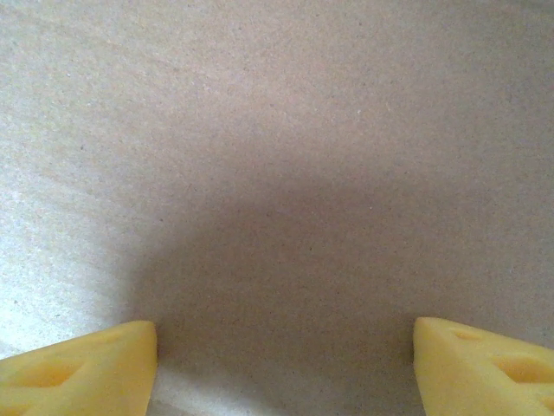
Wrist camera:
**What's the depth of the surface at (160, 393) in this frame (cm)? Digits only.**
10

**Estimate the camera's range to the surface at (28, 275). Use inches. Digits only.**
4

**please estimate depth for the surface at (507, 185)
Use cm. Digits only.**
9

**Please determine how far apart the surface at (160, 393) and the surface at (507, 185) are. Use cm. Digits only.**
11

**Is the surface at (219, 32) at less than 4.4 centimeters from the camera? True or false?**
false

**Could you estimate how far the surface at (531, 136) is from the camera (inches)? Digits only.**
4

